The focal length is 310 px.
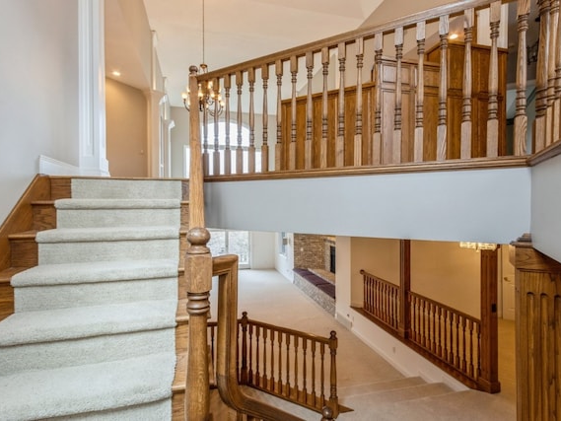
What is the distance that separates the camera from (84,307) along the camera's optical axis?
148 cm

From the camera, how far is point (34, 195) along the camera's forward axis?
1894 mm

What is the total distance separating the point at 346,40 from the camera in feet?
6.84

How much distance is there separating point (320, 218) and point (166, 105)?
23.1ft

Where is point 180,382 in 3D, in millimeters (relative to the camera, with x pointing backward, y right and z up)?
(-1187, -381, -656)

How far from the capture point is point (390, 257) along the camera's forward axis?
18.8 ft

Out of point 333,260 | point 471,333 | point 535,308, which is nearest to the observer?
point 535,308

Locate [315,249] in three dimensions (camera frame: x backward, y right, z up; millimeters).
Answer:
(-9802, 1076, -1237)

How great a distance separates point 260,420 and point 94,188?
5.97ft

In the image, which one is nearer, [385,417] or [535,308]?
[535,308]

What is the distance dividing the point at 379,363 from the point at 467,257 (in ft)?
8.50

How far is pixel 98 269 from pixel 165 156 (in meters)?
6.55

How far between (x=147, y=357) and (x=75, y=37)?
2703 mm

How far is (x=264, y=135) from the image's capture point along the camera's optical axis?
2.44 m

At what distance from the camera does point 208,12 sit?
5055 millimetres

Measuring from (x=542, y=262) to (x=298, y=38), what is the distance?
576 cm

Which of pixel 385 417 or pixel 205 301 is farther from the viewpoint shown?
pixel 385 417

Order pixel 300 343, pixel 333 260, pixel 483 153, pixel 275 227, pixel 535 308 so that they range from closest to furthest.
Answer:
pixel 535 308, pixel 275 227, pixel 483 153, pixel 300 343, pixel 333 260

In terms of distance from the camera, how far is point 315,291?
25.1 ft

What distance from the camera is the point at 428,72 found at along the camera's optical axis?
109 inches

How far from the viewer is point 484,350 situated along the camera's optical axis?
372 cm

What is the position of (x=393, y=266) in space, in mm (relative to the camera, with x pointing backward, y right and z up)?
(-5748, 2070, -1029)
